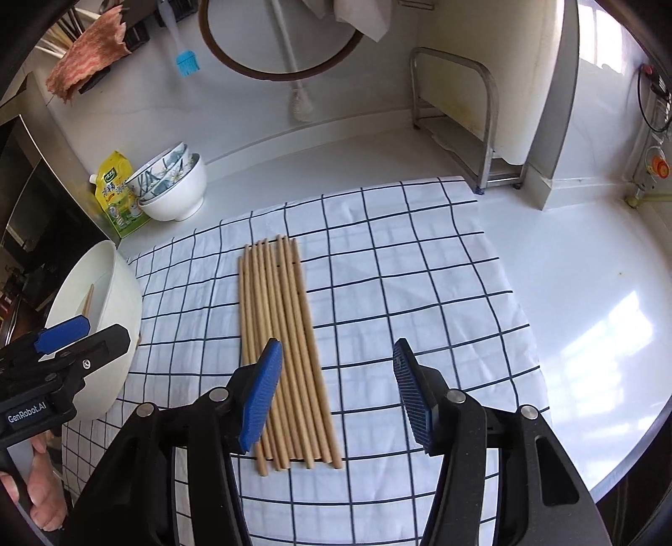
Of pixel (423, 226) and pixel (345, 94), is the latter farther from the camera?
Yes
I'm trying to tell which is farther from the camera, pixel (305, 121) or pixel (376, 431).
Pixel (305, 121)
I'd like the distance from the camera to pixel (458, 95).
236 mm
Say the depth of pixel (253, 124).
369 mm
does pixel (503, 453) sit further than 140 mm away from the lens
No
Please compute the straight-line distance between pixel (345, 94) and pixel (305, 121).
86 mm
